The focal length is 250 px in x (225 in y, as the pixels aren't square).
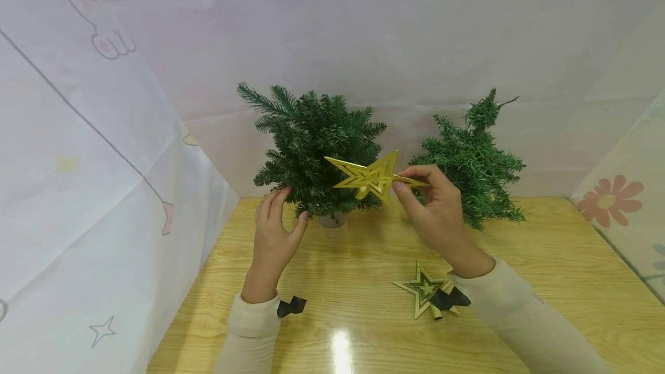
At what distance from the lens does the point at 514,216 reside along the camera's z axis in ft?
1.642

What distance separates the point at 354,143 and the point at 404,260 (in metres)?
0.348

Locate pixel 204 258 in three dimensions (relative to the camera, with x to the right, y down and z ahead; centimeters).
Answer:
(-34.2, 19.9, 62.3)

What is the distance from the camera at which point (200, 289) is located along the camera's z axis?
56.6 centimetres

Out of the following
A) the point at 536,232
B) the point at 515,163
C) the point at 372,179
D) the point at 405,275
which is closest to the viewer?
the point at 372,179

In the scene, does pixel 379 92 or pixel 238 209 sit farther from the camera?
pixel 238 209

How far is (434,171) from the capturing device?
1.001 feet

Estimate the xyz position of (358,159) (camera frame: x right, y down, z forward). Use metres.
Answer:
(0.033, -0.056, 0.453)

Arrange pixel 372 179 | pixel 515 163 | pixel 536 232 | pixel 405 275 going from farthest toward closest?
pixel 536 232
pixel 405 275
pixel 515 163
pixel 372 179

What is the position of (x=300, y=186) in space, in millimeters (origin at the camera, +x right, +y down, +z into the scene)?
(-69, -1, 432)

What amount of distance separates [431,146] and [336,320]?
1.424 ft

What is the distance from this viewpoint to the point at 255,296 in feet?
1.230

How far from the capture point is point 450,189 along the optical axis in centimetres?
30.3

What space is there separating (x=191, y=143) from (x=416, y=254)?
0.607 meters

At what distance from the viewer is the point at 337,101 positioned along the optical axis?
0.413 m

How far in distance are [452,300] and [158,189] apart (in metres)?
0.513

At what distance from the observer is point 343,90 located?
48.3 cm

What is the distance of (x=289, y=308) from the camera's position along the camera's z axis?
0.405 m

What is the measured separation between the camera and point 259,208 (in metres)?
0.416

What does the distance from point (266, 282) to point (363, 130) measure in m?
0.334

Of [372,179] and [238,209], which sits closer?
[372,179]

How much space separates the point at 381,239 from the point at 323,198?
282 millimetres
